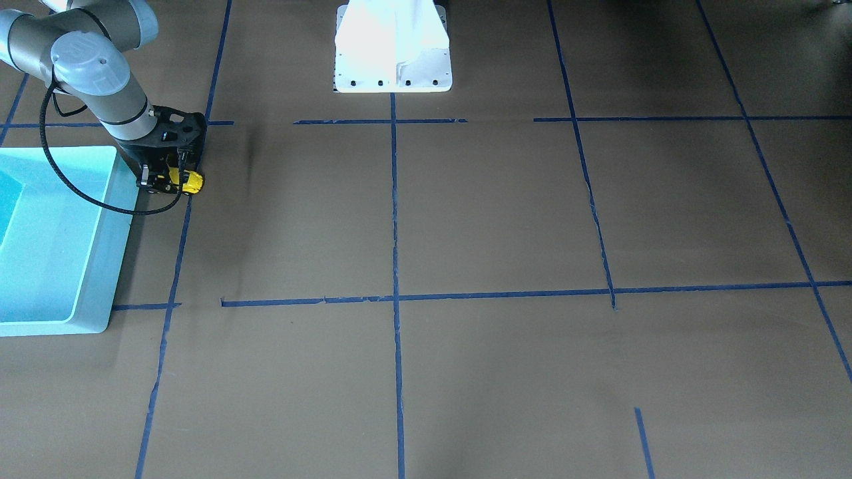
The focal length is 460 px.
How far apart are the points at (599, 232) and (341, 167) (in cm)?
53.3
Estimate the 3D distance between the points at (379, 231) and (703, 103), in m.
0.812
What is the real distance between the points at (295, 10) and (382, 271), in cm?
71.7
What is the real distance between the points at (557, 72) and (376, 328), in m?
0.723
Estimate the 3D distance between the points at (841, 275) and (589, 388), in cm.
56.7
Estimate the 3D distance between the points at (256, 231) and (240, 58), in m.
0.449
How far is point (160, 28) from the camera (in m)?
1.075
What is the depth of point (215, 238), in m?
0.865
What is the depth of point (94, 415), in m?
0.735
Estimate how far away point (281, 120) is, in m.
0.982
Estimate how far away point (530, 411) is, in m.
0.761
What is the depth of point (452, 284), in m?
0.845
